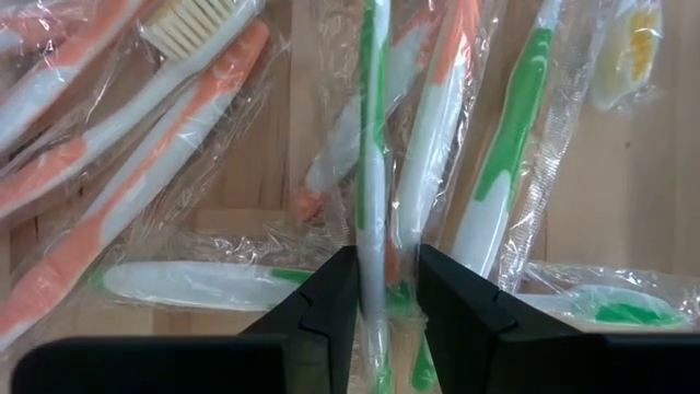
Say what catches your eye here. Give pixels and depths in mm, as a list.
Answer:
- green-and-white toothbrush (373, 130): 100 mm

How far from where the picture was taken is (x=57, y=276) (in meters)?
0.101

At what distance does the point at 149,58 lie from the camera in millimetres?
101

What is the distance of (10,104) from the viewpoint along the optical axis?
0.095m

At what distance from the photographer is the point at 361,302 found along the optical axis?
10.0 cm

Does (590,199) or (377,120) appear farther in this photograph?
(590,199)

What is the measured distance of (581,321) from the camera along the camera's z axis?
0.371 feet

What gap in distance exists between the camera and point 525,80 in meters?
0.105

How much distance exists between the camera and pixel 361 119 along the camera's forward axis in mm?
102

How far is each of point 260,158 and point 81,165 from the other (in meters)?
0.050

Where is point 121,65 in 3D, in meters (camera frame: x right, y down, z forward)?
(-0.068, -0.038, 0.101)

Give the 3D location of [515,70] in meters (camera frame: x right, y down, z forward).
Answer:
(0.048, -0.038, 0.106)

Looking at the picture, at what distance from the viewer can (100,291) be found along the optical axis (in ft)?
0.361

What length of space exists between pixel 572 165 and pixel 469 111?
1.69 inches

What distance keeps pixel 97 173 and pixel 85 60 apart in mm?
32

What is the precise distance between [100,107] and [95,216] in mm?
31
